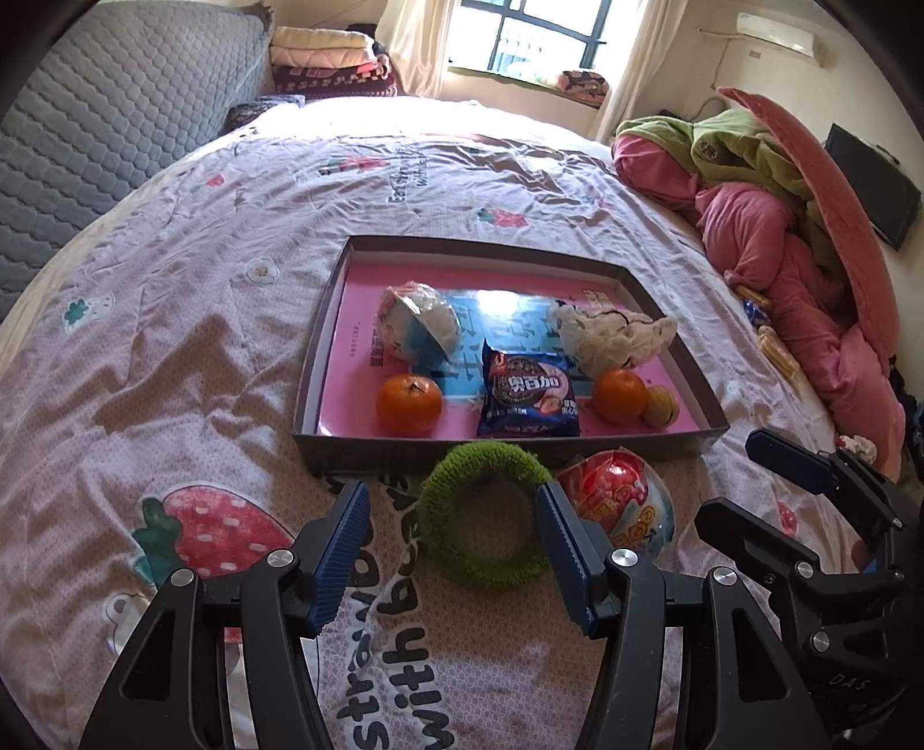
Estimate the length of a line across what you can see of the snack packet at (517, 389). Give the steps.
True span ~ 5.7 cm
Endpoints: (484, 388), (574, 393)
Span in pixels = sqrt((574 - 484)**2 + (393 - 388)**2) = 90 px
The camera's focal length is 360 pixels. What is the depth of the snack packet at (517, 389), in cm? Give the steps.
Depth = focal length * true span / span in pixels = 360 * 5.7 / 90 = 22.8 cm
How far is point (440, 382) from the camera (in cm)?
24.3
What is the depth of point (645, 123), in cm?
73.5
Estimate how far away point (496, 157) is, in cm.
59.7
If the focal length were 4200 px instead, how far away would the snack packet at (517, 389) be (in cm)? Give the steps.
Depth = focal length * true span / span in pixels = 4200 * 5.7 / 90 = 266.0 cm
